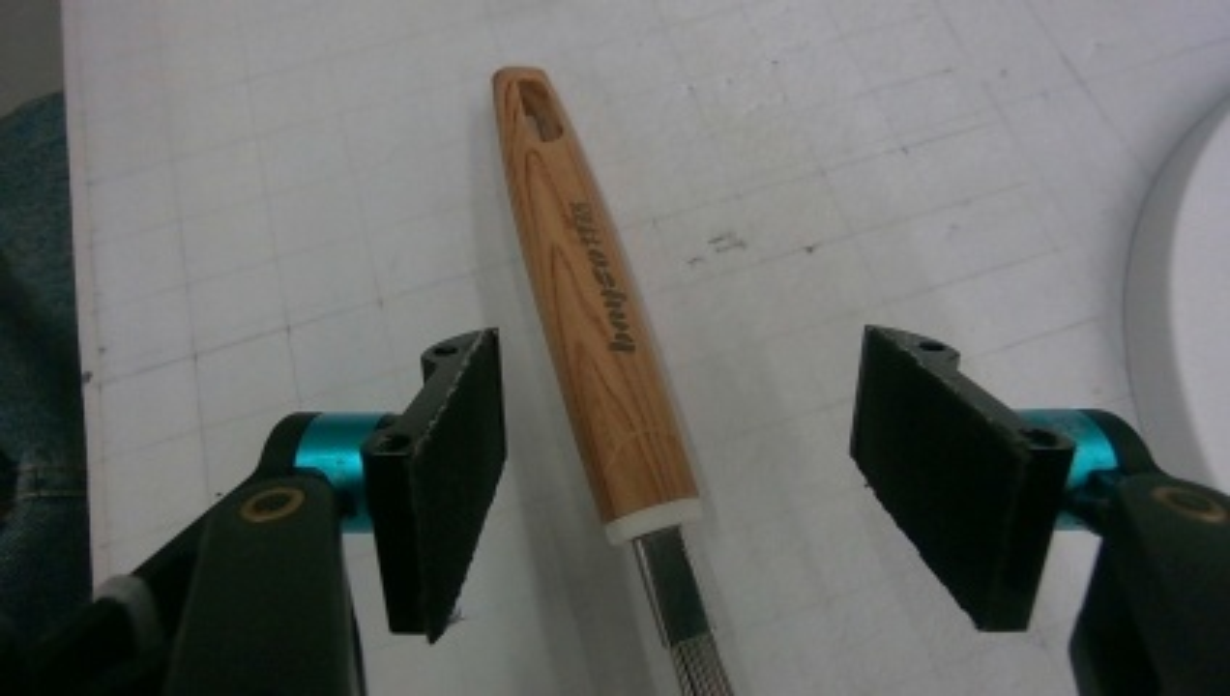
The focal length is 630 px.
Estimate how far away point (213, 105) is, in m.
0.178
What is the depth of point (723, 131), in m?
0.172
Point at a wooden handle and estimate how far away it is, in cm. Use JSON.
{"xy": [622, 413], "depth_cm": 12.5}
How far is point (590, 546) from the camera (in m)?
0.140
